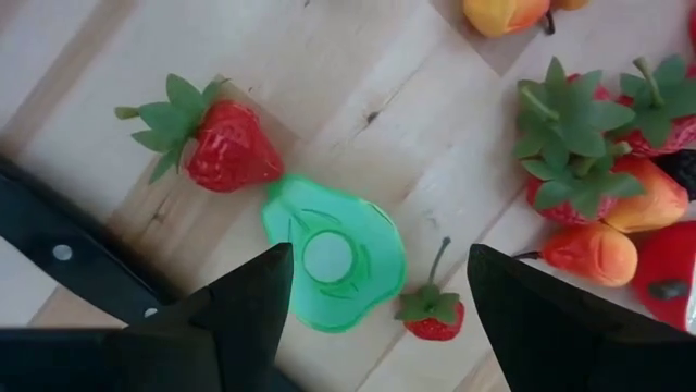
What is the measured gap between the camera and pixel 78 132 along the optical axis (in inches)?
4.98

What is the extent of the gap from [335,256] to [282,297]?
0.107 feet

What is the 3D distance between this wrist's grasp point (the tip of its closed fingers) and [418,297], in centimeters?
6.3

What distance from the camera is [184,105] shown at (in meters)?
0.108

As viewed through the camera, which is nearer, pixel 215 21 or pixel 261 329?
pixel 261 329

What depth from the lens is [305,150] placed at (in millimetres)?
142

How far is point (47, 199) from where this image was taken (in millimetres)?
122

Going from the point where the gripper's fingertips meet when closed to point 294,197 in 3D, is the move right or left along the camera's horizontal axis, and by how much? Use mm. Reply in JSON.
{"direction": "left", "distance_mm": 30}

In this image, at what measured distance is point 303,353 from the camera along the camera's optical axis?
0.160 meters

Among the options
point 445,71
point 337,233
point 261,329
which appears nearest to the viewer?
point 261,329

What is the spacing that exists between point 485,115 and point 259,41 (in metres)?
0.098

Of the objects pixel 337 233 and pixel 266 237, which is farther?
pixel 266 237

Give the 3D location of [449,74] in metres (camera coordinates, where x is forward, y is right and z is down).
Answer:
(0.146, 0.042, -0.051)

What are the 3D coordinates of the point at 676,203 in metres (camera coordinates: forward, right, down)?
(0.148, 0.139, 0.002)

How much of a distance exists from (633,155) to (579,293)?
121mm

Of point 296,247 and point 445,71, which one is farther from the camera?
point 445,71

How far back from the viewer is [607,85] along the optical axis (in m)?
0.160

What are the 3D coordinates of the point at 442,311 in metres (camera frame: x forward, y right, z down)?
(0.156, 0.041, 0.051)

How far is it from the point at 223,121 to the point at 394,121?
69 millimetres

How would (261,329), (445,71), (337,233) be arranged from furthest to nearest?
(445,71)
(337,233)
(261,329)

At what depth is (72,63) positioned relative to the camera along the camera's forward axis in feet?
0.400

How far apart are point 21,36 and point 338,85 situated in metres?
0.109

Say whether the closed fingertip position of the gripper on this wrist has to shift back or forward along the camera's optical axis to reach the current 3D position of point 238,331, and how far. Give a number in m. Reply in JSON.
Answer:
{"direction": "back", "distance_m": 0.042}

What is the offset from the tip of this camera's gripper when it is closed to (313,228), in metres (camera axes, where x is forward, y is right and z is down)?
(0.015, -0.023, -0.008)

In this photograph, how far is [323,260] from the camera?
0.403 ft

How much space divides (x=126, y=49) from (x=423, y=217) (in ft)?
0.433

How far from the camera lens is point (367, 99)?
0.468ft
